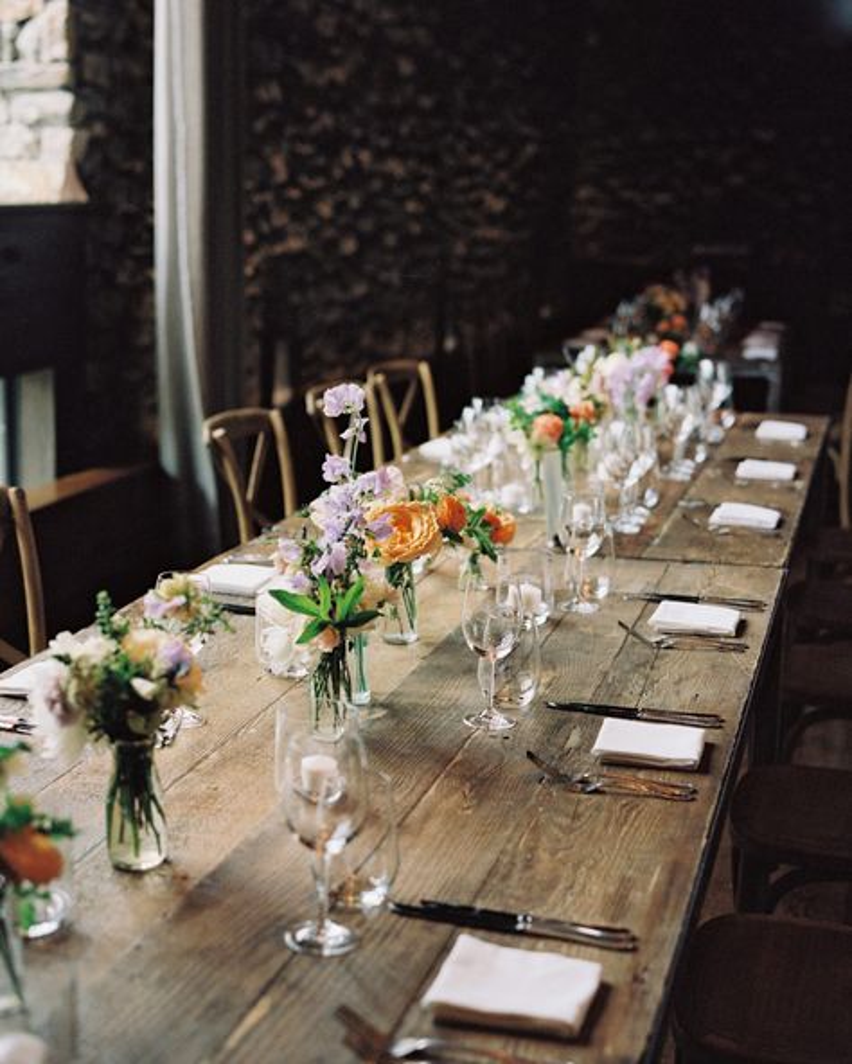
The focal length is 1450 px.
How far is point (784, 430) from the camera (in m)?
5.223
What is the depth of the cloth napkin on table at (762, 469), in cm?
450.0
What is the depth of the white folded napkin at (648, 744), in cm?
220.7
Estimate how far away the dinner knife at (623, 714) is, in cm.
236.3
